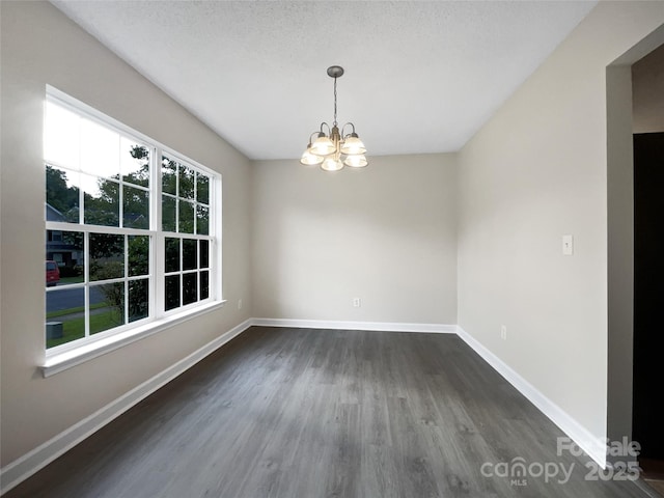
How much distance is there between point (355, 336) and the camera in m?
3.91

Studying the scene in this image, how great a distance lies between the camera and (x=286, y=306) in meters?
4.39

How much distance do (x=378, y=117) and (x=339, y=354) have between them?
2675mm

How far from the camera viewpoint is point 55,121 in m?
1.77

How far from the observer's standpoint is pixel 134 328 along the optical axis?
7.64ft

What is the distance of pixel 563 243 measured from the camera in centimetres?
188

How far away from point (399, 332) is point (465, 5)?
11.9ft

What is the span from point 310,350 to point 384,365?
3.02 ft

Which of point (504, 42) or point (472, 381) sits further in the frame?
point (472, 381)

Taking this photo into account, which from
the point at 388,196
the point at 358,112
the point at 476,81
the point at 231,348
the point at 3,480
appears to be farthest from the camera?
the point at 388,196

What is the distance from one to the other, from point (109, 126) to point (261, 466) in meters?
2.56

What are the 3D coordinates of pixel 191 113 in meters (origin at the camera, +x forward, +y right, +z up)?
(2.92, -1.47, 1.41)

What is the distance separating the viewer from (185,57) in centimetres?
207

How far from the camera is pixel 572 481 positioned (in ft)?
4.86

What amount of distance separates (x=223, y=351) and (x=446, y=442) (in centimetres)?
254

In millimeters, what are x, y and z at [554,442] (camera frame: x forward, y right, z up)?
(1771, 1409, -1225)

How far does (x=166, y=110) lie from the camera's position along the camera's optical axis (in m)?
2.57

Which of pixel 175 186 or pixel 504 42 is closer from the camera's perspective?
pixel 504 42

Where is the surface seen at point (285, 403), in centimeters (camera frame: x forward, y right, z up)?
(222, -37, -122)

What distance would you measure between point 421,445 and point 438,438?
5.8 inches

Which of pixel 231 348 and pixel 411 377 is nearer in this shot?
pixel 411 377

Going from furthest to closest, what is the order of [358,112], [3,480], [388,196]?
[388,196] > [358,112] > [3,480]

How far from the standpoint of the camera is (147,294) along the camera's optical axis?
252 centimetres
